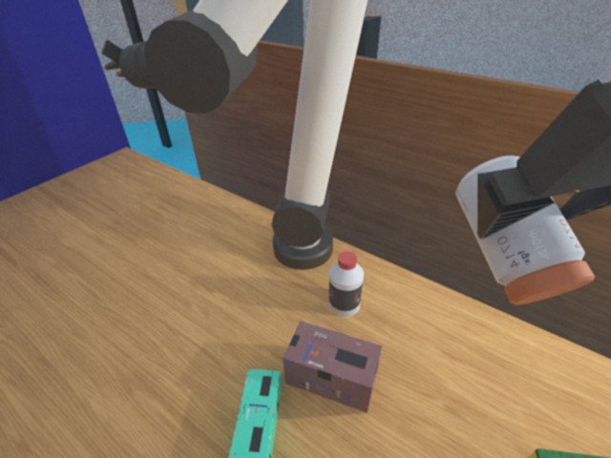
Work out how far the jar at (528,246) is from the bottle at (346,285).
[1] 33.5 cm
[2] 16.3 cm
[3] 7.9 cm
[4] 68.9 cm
[1]
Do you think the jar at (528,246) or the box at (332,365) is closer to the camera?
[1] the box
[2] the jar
[2]
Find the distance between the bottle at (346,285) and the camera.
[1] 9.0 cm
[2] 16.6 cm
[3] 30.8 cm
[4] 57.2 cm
[4]
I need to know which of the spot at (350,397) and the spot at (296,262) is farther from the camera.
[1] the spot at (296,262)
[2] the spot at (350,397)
[1]
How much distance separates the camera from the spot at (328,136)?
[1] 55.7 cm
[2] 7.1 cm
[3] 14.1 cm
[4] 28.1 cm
[1]
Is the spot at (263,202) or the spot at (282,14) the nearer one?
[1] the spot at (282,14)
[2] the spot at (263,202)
[2]
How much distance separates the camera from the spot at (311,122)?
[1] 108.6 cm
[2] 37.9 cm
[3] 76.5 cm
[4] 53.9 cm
[4]
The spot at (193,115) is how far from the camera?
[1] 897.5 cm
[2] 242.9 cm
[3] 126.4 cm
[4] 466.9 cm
[3]
